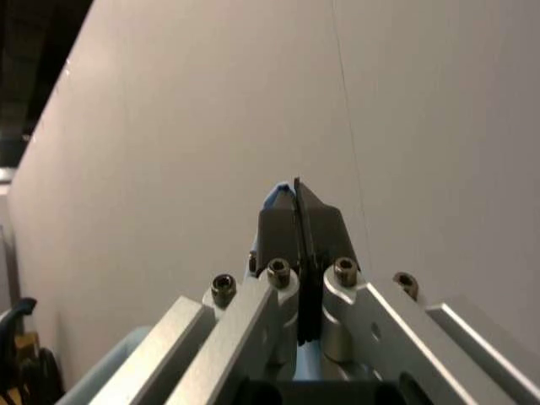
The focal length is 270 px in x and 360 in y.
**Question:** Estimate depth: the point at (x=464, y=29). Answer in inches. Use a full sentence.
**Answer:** The point at (x=464, y=29) is at a depth of 19.3 in.

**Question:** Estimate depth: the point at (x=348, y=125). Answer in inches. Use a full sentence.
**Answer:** The point at (x=348, y=125) is at a depth of 25.3 in.

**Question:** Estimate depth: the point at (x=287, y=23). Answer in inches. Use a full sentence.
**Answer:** The point at (x=287, y=23) is at a depth of 29.4 in.

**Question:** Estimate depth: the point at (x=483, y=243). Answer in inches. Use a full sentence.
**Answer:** The point at (x=483, y=243) is at a depth of 18.7 in.

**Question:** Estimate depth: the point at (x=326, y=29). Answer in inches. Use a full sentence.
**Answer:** The point at (x=326, y=29) is at a depth of 26.4 in.

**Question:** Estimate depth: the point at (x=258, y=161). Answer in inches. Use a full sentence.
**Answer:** The point at (x=258, y=161) is at a depth of 32.9 in.

